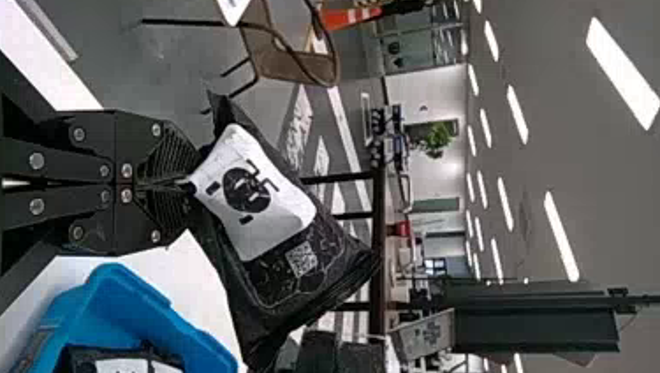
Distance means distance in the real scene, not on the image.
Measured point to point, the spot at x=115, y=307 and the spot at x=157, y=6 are 176.4 centimetres apart.
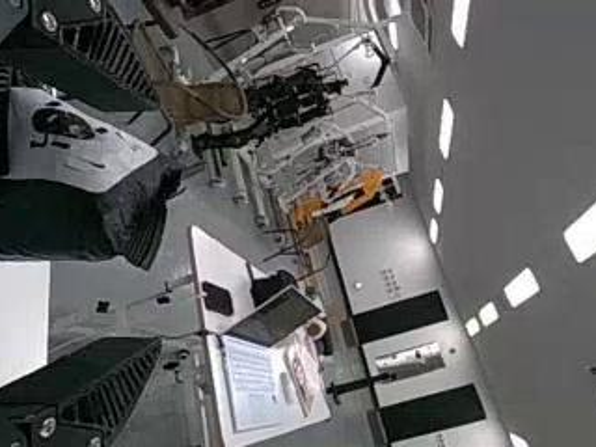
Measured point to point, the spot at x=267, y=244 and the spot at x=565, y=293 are 307.7 centimetres apart.
